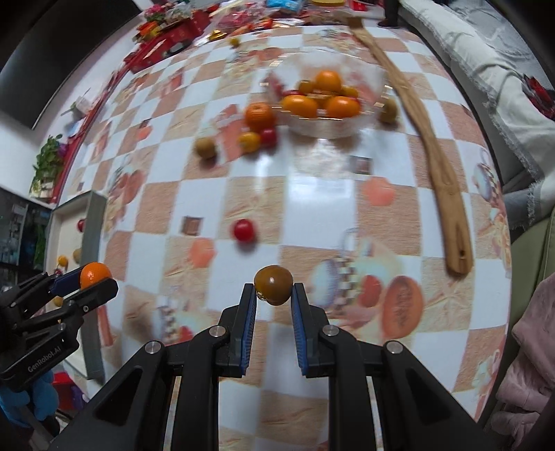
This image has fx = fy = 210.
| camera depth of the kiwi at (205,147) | 21 centimeters |
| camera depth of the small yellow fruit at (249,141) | 20 centimeters |
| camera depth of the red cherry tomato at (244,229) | 18 centimeters |
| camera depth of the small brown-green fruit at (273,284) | 11 centimeters |
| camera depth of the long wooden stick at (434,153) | 16 centimeters |
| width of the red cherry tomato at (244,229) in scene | 2 centimeters |
